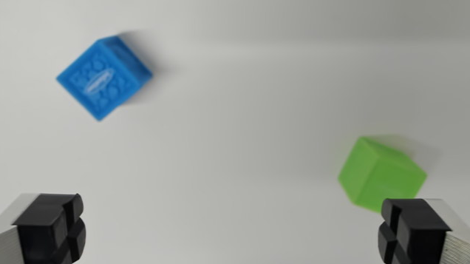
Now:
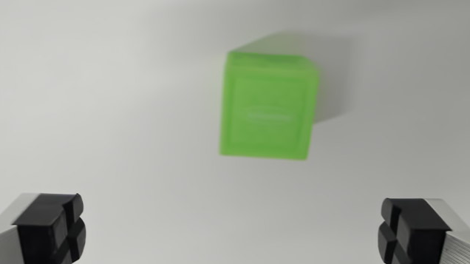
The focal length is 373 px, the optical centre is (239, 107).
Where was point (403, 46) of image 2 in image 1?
[460, 163]
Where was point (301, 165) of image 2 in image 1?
[374, 214]
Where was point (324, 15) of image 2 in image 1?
[423, 132]
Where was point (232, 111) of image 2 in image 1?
[371, 179]
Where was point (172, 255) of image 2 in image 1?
[269, 248]
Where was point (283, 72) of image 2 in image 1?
[406, 166]
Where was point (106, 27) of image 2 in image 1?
[295, 99]
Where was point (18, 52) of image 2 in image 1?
[235, 96]
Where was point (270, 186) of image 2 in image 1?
[350, 222]
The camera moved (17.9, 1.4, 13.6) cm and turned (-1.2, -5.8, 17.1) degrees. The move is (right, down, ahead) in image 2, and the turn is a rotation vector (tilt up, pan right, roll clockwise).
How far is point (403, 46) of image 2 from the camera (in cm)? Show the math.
In image 1: (460, 163)
Lens distortion: small
Without the rotation = (460, 163) rotated by (1.2, 5.8, -17.1) degrees = (520, 81)
Parallax in x = 520 - 403 = 117 px
Pixels from centre = 520 - 239 = 281 px
Depth = (focal length · move right - pixels from centre · move ahead) / parallax = (373 · 17.9 - 281 · 13.6) / 117 = (6676.7 - 3821.6) / 117 = 2855.1 / 117 = 24.4 cm
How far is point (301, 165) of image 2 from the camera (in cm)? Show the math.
In image 1: (374, 214)
Lens distortion: small
Without the rotation = (374, 214) rotated by (1.2, 5.8, -17.1) degrees = (443, 159)
Parallax in x = 443 - 301 = 142 px
Pixels from centre = 443 - 239 = 204 px
Depth = (focal length · move right - pixels from centre · move ahead) / parallax = (373 · 17.9 - 204 · 13.6) / 142 = (6676.7 - 2774.4) / 142 = 3902.3 / 142 = 27.5 cm
